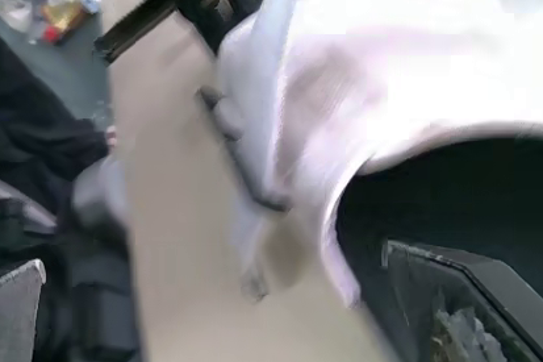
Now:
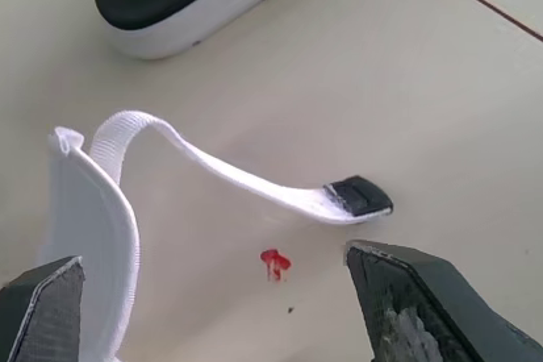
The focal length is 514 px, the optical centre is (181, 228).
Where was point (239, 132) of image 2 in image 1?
out of view
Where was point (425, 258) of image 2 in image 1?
on the gripper
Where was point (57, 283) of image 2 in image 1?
on the gripper
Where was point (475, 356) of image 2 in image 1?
on the gripper
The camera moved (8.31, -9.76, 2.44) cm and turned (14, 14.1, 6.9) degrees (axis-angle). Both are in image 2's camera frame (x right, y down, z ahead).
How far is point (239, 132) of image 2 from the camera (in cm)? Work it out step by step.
Match in image 1: out of view, so can't triangulate
Depth ≈ 23.4 cm
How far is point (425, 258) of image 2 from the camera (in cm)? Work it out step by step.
Match in image 1: it moves with the camera, so can't triangulate
Depth ≈ 8.0 cm
